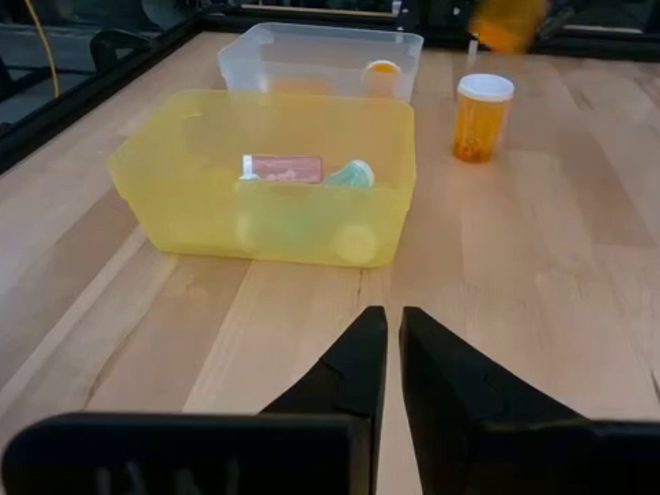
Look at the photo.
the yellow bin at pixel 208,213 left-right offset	left: 10.1 cm
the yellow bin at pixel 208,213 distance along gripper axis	17.3 cm
